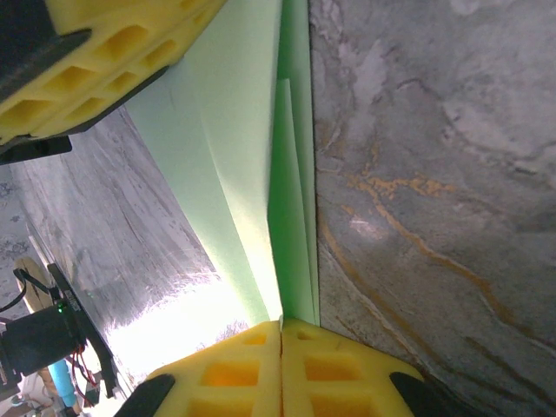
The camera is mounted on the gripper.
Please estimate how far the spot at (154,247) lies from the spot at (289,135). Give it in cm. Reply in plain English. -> Taking depth into account, the spot at (154,247) and the spot at (289,135) are 10.7 cm apart.
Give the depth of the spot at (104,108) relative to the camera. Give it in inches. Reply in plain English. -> The estimated depth of the spot at (104,108) from the camera is 3.6 in.
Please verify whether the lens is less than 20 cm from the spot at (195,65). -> yes
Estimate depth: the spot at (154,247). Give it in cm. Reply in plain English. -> Relative to the camera, the spot at (154,247) sits at a depth of 15.6 cm.
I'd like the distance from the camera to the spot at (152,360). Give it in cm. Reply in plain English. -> The distance from the camera to the spot at (152,360) is 21.3 cm.
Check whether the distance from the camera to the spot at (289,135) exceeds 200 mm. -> no
